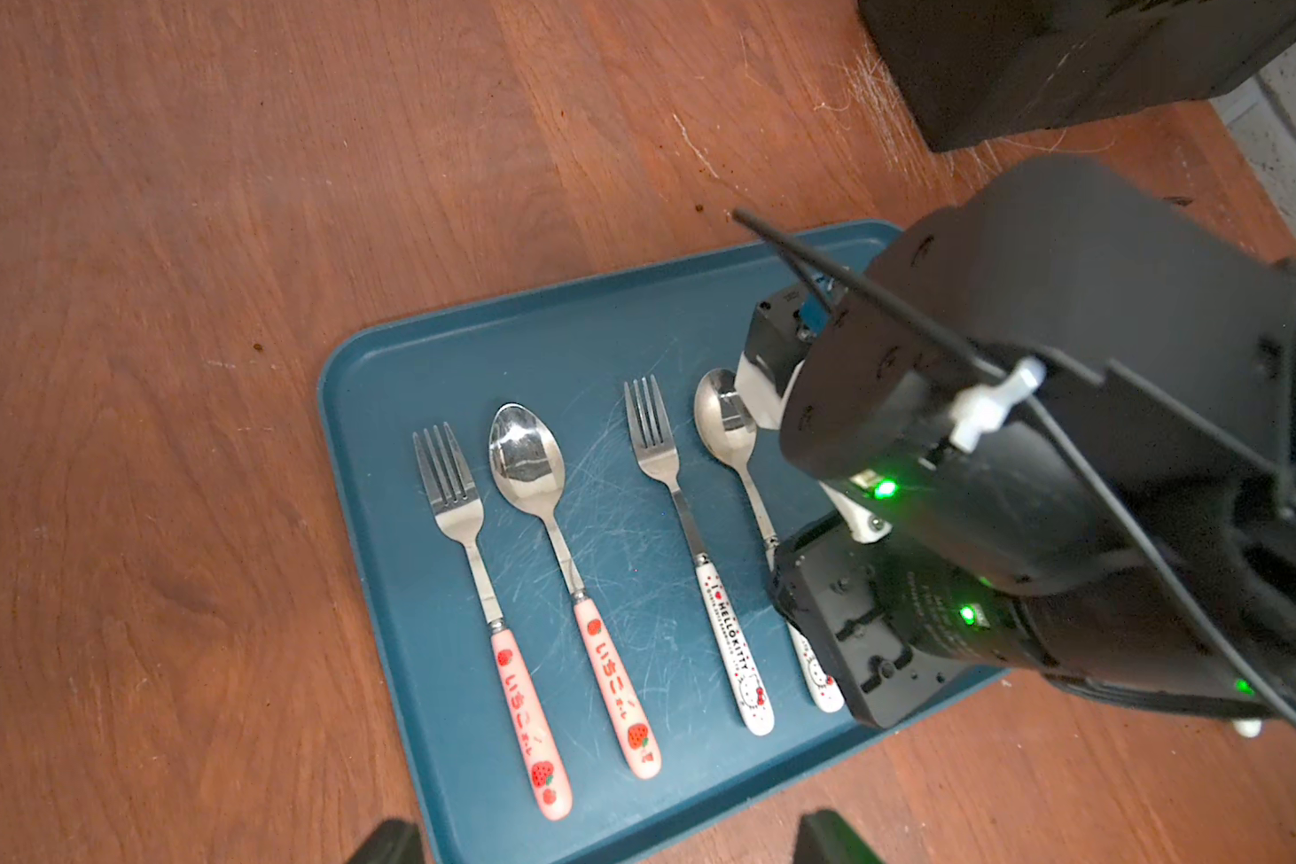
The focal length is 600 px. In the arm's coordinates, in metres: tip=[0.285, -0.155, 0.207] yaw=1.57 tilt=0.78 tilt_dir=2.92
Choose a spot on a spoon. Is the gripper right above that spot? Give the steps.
Spoon: pixel (524, 451)
Spot straight below the gripper: (532, 731)
Gap right in the picture ≈ -0.009 m
Gap up in the picture ≈ 0.123 m
Picture right, in the arm's axes = (cos(yaw), sin(yaw)) = (cos(1.57), sin(1.57)) = (0.001, 1.000)
Picture up, in the arm's axes = (-sin(yaw), cos(yaw)) = (-1.000, 0.001)
Move = gap right · picture right + gap up · picture up = -0.009 · (0.001, 1.000) + 0.123 · (-1.000, 0.001) = (-0.123, -0.009) m
Goal = tip + move = (0.285, -0.155) + (-0.123, -0.009) = (0.162, -0.164) m
Distance to move = √((-0.123)² + (-0.009)²) = 0.123 m
Lined up (within 0.02 m)? 0.123 ≥ 0.02, so no
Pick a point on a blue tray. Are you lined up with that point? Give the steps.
Blue tray: pixel (659, 318)
Spot straight below the gripper: (532, 731)
Gap right in the picture ≈ 0.068 m
Gap up in the picture ≈ 0.212 m
Picture right, in the arm's axes = (cos(yaw), sin(yaw)) = (cos(1.57), sin(1.57)) = (0.001, 1.000)
Picture up, in the arm's axes = (-sin(yaw), cos(yaw)) = (-1.000, 0.001)
Move = gap right · picture right + gap up · picture up = 0.068 · (0.001, 1.000) + 0.212 · (-1.000, 0.001) = (-0.212, 0.068) m
Goal = tip + move = (0.285, -0.155) + (-0.212, 0.068) = (0.073, -0.087) m
Distance to move = √((-0.212)² + 0.068²) = 0.223 m
Lined up (within 0.02 m)? 0.223 ≥ 0.02, so no
